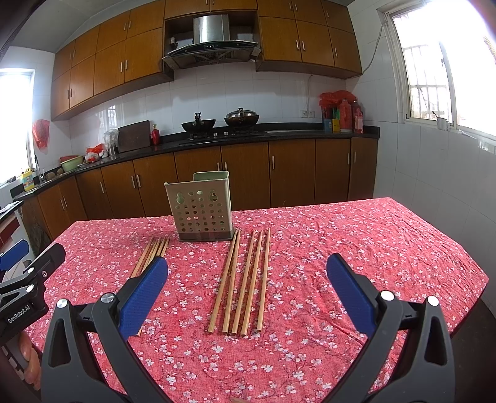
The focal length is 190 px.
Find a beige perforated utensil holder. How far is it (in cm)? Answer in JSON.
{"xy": [200, 203], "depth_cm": 37.0}
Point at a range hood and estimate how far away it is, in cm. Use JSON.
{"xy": [212, 46], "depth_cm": 117.8}
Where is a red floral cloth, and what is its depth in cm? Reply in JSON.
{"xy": [309, 342], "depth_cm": 17.8}
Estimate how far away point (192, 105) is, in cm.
171.6
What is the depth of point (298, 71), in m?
1.633
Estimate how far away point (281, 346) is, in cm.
17.9
